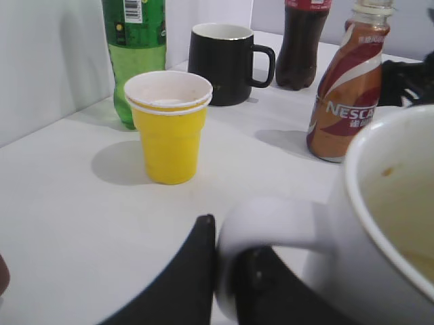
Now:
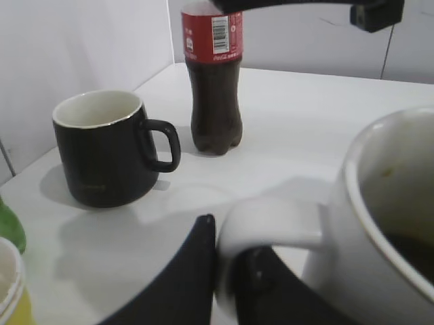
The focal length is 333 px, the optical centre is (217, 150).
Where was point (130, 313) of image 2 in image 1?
on the gripper
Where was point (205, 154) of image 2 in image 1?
[283, 88]
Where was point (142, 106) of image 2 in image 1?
[252, 34]
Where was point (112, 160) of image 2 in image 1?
[227, 68]
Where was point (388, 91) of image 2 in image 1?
out of view
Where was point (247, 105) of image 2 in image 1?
hidden
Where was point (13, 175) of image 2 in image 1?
hidden
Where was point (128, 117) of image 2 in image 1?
[244, 38]
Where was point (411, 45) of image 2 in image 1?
out of view
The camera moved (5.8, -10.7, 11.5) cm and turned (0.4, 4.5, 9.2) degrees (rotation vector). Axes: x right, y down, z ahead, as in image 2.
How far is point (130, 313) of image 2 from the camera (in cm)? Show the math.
Same point in image 1: it moves with the camera, so can't triangulate
Depth: about 6.4 cm
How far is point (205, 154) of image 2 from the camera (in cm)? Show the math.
Same point in image 1: (283, 88)
Lens distortion: small
With the camera's turn undone = (283, 88) rotated by (-0.4, -4.5, -9.2) degrees = (246, 84)
Shift in y = 84 - 154 = -70 px
Pixels from centre = 84 - 150 = -66 px
Depth = (focal length * move down - pixels from centre * move ahead) / shift = (333 * (-10.7) - (-66) * 11.5) / (-70) = (-3563.1 - (-759)) / (-70) = -2804.1 / (-70) = 40.1 cm
